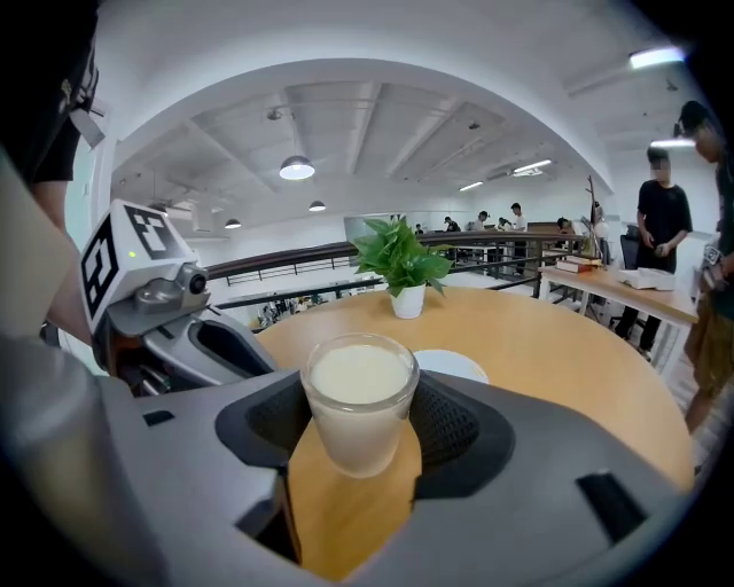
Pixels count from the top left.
How much distance separates the camera from point (404, 268)?
Answer:
0.42 meters
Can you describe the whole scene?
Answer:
In the foreground, gripper jaws hold a glass of pale liquid above a round wooden table with a potted green plant and a white plate-like disc, and a second gripper with black-and-white markers is on the left. Behind the table are a dark railing and a large white room with hanging lamps and people in the distance. Two people stand near another table on the right.
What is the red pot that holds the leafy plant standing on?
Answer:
The pot is white, and it's on the wooden table.
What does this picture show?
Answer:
A gripper holds a glass of a creamy white drink over a round wooden table in a bright, open office.
Find the distance between point (294, 172) and the camera.
Answer:
2.08 meters
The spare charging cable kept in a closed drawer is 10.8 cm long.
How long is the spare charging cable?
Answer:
10.8 cm
Estimate how far from the lens the dish at pixel (453, 367) is.
Answer:
0.26 meters
